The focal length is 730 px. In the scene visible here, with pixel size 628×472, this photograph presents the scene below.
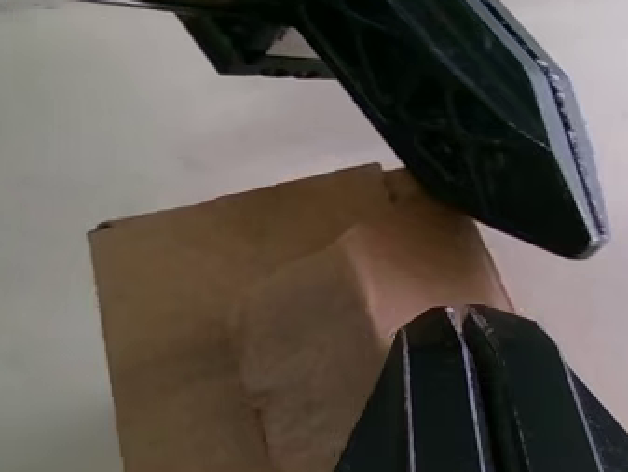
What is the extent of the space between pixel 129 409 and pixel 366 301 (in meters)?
0.042

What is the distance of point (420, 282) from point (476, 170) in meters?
0.022

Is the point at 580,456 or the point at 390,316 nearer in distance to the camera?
the point at 580,456

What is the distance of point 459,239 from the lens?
0.128 meters

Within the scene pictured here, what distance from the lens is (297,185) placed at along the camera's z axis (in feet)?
0.447

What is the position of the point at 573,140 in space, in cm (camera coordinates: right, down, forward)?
(4.2, -1.5, 11.6)

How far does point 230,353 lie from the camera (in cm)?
12.1

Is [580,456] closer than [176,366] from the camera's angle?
Yes

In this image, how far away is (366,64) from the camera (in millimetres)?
131

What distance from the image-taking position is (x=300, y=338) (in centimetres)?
11.7

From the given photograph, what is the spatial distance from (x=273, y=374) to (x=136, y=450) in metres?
0.025

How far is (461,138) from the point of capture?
12.3cm

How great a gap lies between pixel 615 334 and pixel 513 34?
0.097 metres

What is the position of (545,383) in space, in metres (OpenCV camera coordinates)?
(0.023, 0.015, 0.072)

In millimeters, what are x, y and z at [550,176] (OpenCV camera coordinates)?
(37, -9, 113)

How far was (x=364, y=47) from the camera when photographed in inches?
5.13

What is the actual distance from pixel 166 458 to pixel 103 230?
0.041 metres

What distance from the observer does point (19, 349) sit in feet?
0.596

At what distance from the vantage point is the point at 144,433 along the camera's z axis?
118 millimetres

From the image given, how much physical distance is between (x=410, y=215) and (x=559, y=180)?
0.092 ft
